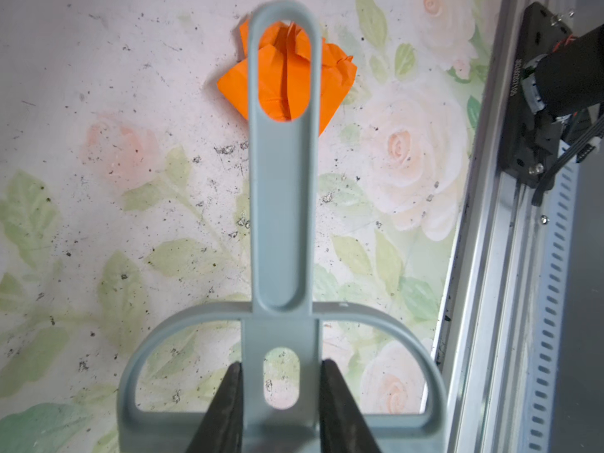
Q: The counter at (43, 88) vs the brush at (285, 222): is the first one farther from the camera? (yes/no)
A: Yes
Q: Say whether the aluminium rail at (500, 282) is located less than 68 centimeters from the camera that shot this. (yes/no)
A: Yes
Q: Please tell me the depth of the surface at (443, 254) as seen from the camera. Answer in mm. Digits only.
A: 268
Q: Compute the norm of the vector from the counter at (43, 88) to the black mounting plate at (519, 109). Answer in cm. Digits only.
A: 41.4
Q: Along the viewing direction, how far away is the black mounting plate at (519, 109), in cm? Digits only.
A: 30.7
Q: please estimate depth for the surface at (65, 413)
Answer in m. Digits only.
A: 0.156
